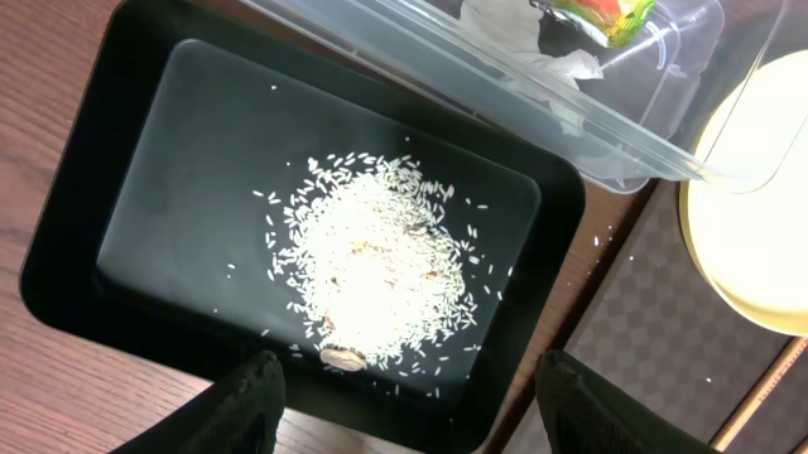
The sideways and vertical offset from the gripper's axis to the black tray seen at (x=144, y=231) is 16.3 cm to the left and 4.1 cm down.
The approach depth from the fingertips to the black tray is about 15.5 cm.
